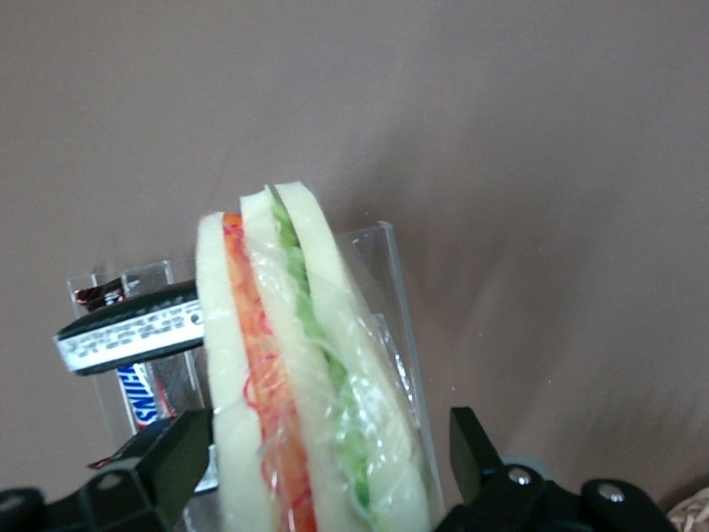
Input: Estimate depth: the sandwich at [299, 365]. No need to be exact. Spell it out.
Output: twelve centimetres
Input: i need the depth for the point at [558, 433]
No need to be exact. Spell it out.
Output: thirty-three centimetres
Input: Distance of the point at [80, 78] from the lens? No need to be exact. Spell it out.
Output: thirty-two centimetres
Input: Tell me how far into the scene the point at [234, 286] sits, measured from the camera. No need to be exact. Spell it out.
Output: fifteen centimetres
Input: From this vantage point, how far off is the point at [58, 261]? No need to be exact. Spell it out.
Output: thirty-four centimetres
